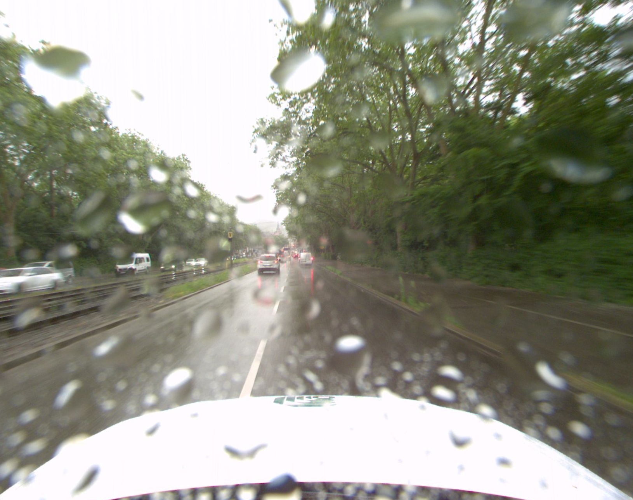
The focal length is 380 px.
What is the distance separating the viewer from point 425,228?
2059 cm

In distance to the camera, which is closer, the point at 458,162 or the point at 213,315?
the point at 213,315

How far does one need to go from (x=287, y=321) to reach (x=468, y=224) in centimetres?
941

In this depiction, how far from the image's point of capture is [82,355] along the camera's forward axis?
5821mm

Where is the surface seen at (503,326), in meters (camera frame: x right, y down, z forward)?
(3.46, 1.41, 7.17)

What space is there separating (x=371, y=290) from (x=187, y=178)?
181 ft

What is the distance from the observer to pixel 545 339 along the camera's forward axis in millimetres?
6035

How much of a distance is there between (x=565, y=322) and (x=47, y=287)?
22830mm

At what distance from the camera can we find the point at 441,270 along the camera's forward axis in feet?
62.5

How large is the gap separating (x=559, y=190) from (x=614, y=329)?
721cm

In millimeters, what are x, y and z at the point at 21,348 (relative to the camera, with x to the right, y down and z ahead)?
(-4830, 1597, 5913)

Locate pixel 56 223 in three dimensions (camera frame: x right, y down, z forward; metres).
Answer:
(-25.30, -2.57, 35.30)

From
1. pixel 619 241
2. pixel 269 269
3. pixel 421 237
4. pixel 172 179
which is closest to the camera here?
pixel 619 241

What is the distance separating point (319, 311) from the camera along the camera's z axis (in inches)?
394

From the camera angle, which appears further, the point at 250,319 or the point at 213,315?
the point at 213,315

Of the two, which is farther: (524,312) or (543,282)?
(543,282)

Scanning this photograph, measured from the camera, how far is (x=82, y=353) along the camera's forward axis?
230 inches

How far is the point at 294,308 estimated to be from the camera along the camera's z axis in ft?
35.5

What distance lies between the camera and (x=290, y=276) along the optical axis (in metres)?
24.2

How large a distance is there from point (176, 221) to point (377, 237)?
4903cm

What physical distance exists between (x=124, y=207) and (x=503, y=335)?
57540mm

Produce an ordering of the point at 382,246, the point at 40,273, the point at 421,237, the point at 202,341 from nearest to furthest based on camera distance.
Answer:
1. the point at 202,341
2. the point at 40,273
3. the point at 421,237
4. the point at 382,246

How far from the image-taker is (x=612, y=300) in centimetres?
928
